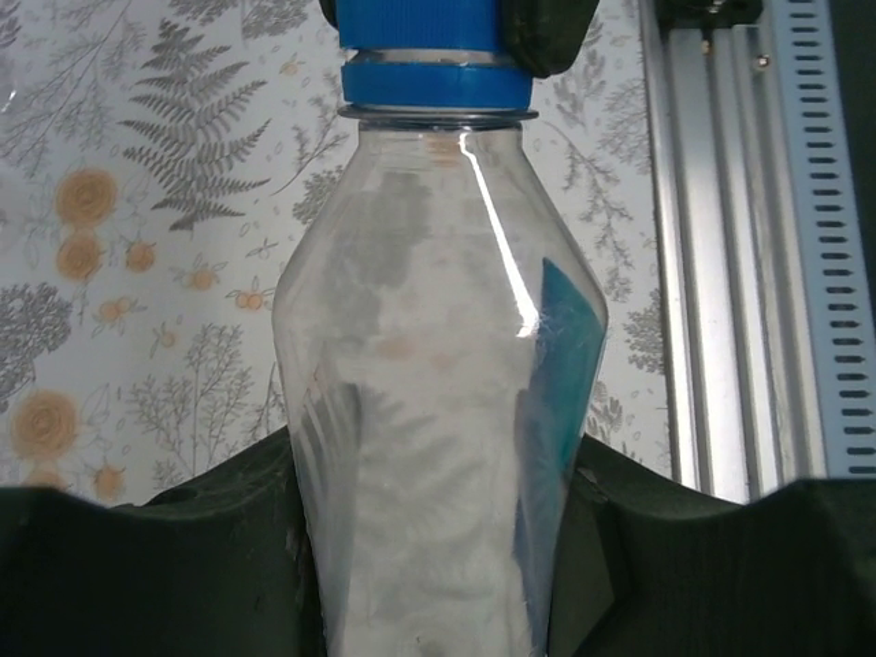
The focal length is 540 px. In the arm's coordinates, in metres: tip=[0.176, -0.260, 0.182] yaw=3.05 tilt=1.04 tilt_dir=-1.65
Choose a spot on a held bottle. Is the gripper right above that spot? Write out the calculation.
Held bottle: pixel (438, 356)
Going straight down, the gripper lands at: (437, 397)
Error right in the image ≈ 0.002 m
Error up in the image ≈ 0.001 m
Image right, in the arm's axes = (cos(yaw), sin(yaw)) = (cos(3.05), sin(3.05)) = (-0.996, 0.091)
Image up, in the arm's axes = (-sin(yaw), cos(yaw)) = (-0.091, -0.996)
Move = error right × image right + error up × image up = 0.002 × (-0.996, 0.091) + 0.001 × (-0.091, -0.996) = (-0.002, -0.001) m
Target = tip + move = (0.176, -0.260) + (-0.002, -0.001) = (0.174, -0.261) m
Distance to move = √((-0.002)² + (-0.001)²) = 0.002 m
Lined up (within 0.02 m)? 0.002 < 0.02, so yes
